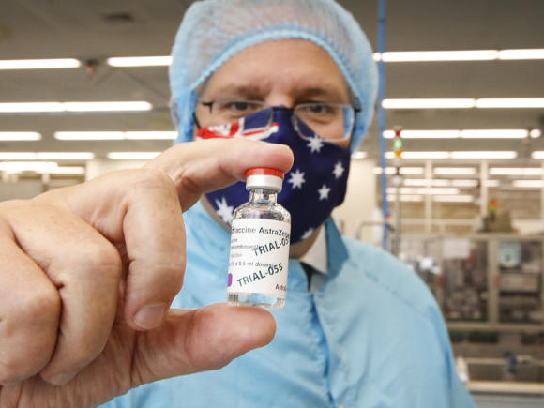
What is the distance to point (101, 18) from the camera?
5436 millimetres

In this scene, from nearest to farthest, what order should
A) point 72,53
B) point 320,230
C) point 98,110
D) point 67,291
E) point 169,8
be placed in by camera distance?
1. point 67,291
2. point 320,230
3. point 169,8
4. point 72,53
5. point 98,110

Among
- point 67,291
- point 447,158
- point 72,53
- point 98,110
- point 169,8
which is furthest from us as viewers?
point 447,158

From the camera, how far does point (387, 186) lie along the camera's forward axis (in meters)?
3.38

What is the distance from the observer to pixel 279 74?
1186mm

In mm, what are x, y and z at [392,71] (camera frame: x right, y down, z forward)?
(1430, -1585, 7043)

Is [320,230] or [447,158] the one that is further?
[447,158]

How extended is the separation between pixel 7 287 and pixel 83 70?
6899mm

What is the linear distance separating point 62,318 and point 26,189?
4.02 meters

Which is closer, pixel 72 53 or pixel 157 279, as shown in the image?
pixel 157 279

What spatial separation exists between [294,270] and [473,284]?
6.02 meters

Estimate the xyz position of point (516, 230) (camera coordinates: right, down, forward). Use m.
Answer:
(2.86, 0.31, 7.02)

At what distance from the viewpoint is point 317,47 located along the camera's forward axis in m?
1.30

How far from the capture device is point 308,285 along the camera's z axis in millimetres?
1225

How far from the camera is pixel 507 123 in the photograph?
9.36 m

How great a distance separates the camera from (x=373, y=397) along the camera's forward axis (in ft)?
3.73

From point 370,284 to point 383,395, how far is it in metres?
0.27

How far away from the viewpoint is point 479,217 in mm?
7517

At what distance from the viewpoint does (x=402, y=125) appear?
367 inches

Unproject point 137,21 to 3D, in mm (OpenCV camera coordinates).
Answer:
(-1319, -1789, 5514)

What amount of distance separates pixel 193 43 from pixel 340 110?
39 centimetres

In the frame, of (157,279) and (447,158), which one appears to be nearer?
(157,279)

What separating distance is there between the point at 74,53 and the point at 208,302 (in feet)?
19.6
